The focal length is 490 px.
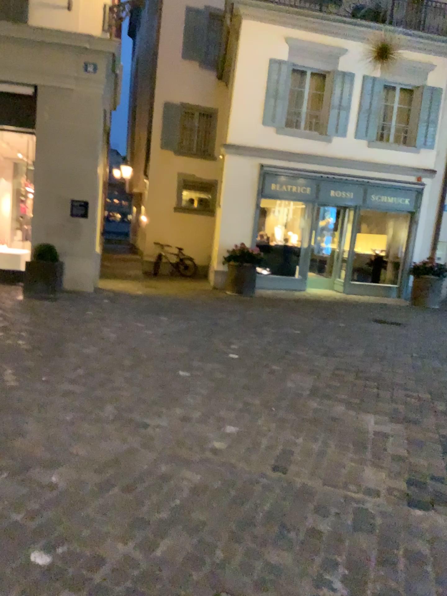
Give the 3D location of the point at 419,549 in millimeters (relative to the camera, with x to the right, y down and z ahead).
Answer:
(842, 1106, 2119)

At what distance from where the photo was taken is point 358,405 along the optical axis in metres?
3.87

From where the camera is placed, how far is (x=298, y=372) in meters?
4.58

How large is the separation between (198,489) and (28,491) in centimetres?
79

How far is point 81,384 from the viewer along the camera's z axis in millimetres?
3758

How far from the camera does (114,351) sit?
469 cm

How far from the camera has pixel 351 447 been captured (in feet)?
10.2

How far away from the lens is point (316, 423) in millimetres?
3426

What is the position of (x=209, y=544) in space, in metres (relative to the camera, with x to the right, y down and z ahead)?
(-0.05, 1.03, 2.01)

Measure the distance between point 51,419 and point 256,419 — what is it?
4.41ft

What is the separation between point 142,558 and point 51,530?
396 mm

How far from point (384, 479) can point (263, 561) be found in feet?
3.49

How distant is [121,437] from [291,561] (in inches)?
51.4

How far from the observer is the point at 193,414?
3.39 m

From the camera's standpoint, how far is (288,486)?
2.55 m

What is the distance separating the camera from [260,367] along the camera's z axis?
4594 mm

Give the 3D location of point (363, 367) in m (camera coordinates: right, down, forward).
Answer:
(1.40, 0.76, 4.93)
